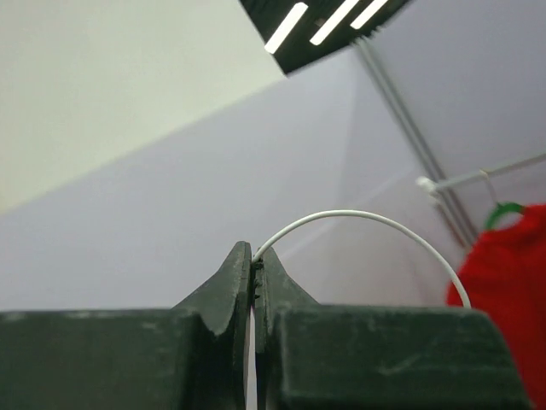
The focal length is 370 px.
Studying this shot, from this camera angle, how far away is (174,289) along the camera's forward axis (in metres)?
0.705

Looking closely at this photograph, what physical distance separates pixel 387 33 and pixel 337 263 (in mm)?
591

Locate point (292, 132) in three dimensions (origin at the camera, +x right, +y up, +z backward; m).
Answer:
(0.045, 0.171, -0.878)

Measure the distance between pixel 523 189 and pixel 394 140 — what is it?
12.43 inches

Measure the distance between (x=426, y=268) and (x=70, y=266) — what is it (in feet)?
2.703

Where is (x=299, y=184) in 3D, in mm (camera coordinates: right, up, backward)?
(62, 48, -861)

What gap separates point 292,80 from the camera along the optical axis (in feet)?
2.969

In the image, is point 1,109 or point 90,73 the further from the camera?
point 90,73

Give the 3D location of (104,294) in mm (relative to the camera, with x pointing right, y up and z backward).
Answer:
(-306, -162, -654)

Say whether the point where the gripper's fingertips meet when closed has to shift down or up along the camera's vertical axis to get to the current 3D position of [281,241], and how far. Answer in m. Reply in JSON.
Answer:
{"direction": "down", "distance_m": 0.061}

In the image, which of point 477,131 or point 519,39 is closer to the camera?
point 519,39

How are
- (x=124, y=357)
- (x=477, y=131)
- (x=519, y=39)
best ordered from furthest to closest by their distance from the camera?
1. (x=477, y=131)
2. (x=519, y=39)
3. (x=124, y=357)

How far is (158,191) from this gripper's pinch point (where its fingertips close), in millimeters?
622

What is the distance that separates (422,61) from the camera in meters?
0.905

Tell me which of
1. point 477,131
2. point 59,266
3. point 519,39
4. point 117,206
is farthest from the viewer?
point 477,131

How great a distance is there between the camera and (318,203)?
0.872 metres

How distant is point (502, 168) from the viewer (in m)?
0.703

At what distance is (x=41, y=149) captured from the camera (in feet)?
2.324

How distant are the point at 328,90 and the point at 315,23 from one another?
307.1 cm

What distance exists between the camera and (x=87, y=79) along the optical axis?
772 millimetres

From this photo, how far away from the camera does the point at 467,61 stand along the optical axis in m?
0.827

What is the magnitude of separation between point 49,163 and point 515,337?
963 mm

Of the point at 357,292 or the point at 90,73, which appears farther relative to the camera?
the point at 357,292

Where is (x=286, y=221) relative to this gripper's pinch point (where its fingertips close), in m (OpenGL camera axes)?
(0.038, -0.019, -0.682)

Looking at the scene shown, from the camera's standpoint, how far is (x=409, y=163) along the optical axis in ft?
3.303

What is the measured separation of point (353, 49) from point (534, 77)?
0.427 metres

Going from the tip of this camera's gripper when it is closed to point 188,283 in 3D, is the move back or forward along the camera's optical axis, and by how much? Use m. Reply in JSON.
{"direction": "forward", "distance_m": 0.570}
